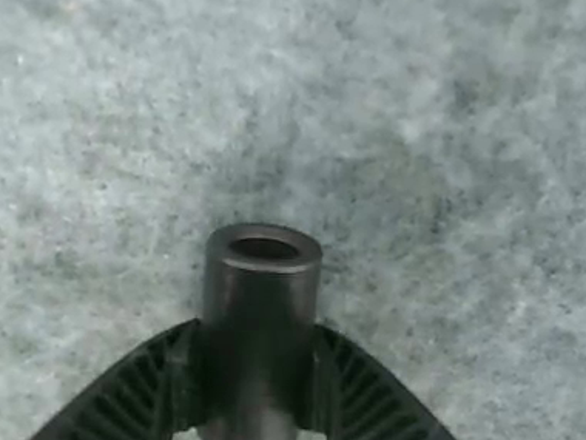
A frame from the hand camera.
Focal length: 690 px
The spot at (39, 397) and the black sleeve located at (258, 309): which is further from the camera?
spot at (39, 397)
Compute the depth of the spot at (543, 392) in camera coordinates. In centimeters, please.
13.5
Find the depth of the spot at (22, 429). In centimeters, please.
13.3
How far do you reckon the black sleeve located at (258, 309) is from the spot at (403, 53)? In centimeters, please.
5.2
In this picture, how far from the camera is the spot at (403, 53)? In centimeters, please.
12.2
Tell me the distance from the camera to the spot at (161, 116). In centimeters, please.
12.3
